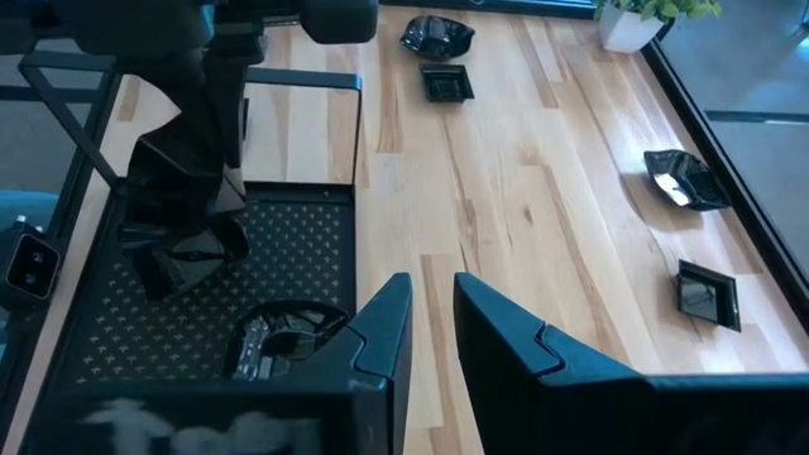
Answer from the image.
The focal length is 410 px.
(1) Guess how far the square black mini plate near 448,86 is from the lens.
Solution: 52.6cm
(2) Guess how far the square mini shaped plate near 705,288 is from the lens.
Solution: 43.6cm
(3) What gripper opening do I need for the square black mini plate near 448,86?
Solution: 5.7cm
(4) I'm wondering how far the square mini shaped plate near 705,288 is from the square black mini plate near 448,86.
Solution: 37.4cm
